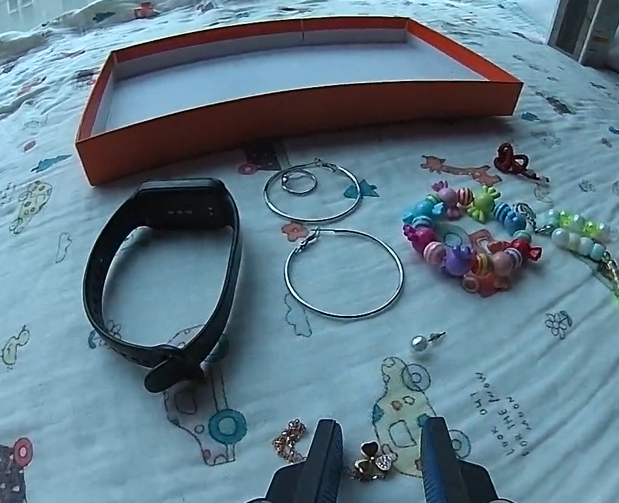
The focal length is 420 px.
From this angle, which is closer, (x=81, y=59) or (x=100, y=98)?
(x=100, y=98)

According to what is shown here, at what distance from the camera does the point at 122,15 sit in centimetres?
48.2

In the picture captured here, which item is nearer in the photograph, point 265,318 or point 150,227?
point 265,318

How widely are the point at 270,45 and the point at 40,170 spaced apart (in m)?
0.238

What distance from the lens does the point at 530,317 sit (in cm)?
15.7

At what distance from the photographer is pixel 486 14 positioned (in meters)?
0.571

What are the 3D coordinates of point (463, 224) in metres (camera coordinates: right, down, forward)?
(0.076, -0.015, 0.199)

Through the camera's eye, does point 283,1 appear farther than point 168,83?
Yes

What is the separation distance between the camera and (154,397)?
134 millimetres

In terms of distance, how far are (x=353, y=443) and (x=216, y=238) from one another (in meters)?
0.111

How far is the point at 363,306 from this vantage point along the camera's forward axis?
162 mm

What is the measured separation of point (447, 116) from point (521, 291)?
6.10 inches

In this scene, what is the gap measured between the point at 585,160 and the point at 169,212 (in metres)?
0.283

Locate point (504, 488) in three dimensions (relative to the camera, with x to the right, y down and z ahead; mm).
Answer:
(60, 74, 106)

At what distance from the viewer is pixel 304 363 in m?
0.144

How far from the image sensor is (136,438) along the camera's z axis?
123 millimetres

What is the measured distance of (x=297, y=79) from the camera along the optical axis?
0.317 m

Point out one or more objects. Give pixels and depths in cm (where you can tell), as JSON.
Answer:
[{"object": "orange tray", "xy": [300, 110], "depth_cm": 23.8}, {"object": "thin gold chain", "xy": [291, 435]}, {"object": "little gold flower charm", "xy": [372, 463], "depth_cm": 11.6}, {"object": "printed quilt", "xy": [41, 325], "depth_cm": 15.7}, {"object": "pearl stud", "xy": [422, 343], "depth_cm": 14.3}]
